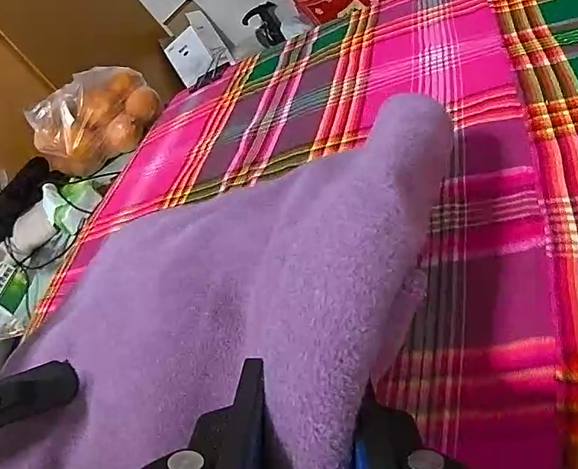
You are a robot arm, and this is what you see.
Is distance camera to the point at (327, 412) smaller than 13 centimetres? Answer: Yes
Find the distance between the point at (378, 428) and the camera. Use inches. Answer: Around 3.5 inches
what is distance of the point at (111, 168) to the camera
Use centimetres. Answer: Around 92.4 centimetres
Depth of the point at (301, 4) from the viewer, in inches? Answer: Around 45.6 inches
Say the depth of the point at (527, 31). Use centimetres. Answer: Around 24.5 centimetres
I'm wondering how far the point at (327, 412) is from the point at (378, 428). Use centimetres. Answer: Around 1.1 centimetres
